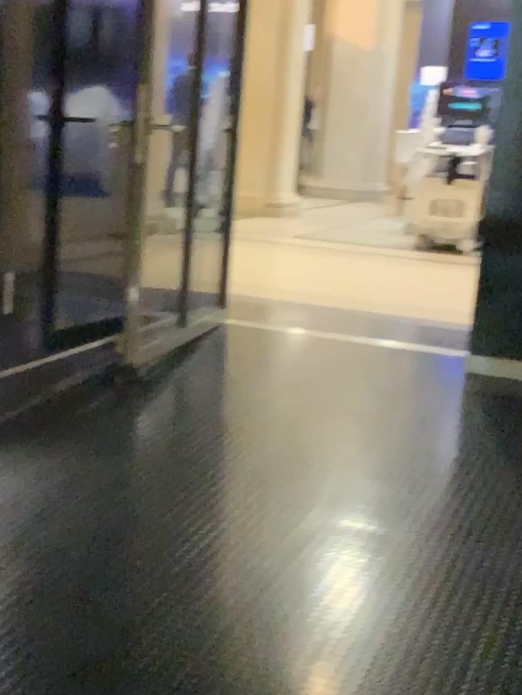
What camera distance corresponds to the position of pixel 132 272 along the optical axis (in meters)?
4.88

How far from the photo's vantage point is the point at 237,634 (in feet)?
9.35

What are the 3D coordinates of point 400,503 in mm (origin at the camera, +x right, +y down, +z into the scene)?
(462, 518, 3753)

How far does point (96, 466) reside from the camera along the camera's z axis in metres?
3.91

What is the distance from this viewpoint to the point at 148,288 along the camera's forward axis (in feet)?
16.2

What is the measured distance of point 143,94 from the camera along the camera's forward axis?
466 centimetres

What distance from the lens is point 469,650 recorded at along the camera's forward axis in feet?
9.32

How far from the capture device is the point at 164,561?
3.23 metres

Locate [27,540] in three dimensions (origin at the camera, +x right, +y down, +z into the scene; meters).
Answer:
(-0.69, 0.57, 3.30)

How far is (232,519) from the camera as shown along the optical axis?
11.6ft

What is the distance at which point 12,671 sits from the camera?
8.58ft
